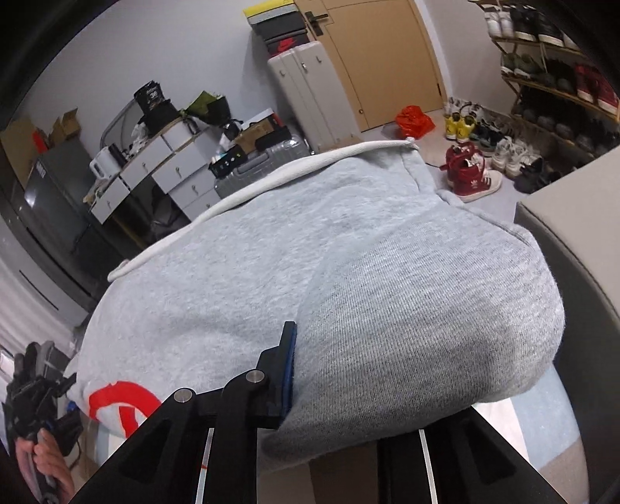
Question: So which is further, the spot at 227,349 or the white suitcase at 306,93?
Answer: The white suitcase at 306,93.

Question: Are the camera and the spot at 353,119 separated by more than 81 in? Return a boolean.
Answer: False

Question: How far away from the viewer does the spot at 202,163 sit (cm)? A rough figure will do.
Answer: Around 103 cm.

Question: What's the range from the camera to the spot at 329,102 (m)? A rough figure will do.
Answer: 0.95 m.

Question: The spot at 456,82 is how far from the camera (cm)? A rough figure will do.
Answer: Around 101 cm.

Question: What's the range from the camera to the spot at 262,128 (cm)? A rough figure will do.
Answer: I'd estimate 94 cm.

